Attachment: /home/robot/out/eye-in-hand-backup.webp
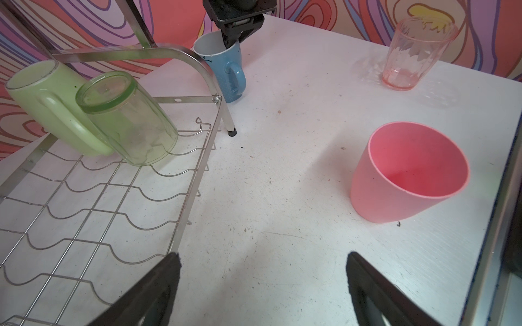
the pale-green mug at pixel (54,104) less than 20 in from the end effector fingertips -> Yes.
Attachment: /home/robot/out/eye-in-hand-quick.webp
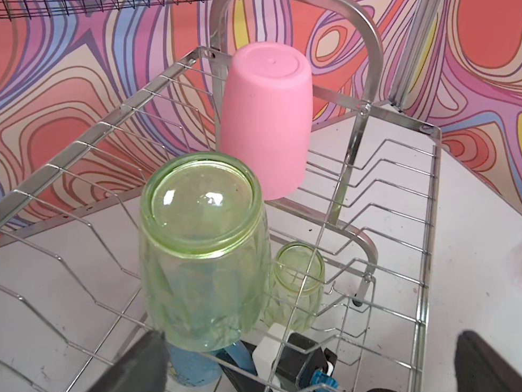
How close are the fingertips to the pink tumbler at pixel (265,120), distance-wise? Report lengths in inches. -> 7.1 in.
